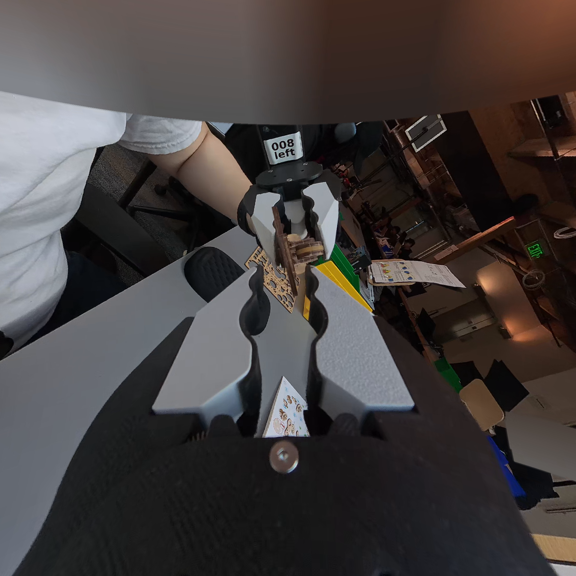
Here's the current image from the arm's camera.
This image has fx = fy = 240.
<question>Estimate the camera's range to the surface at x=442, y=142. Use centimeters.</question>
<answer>Approx. 425.6 cm</answer>
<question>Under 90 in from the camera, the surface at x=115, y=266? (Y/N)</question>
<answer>Y</answer>
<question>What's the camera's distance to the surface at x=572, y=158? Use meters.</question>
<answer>Approx. 3.365 m</answer>
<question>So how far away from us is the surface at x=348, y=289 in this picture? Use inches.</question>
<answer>Approx. 31.6 in</answer>
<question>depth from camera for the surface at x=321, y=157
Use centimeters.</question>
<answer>Approx. 97.5 cm</answer>
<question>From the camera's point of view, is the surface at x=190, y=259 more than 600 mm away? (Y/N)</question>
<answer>N</answer>
